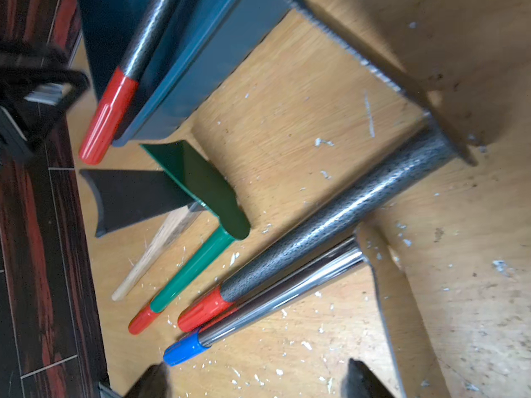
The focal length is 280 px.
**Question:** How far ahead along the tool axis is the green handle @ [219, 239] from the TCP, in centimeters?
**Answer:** 18.4 centimeters or so.

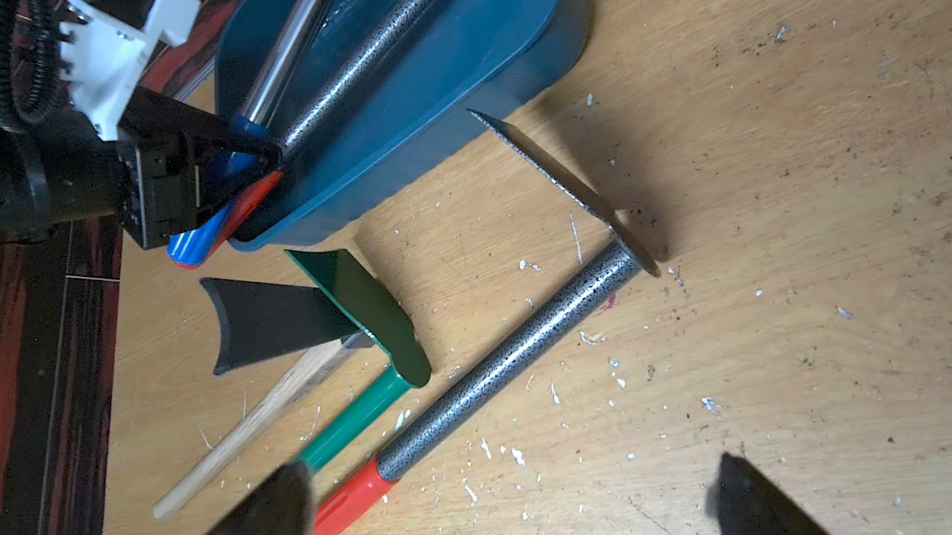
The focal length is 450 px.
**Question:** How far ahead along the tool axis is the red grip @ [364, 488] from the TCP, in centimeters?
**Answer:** 14.5 centimeters or so.

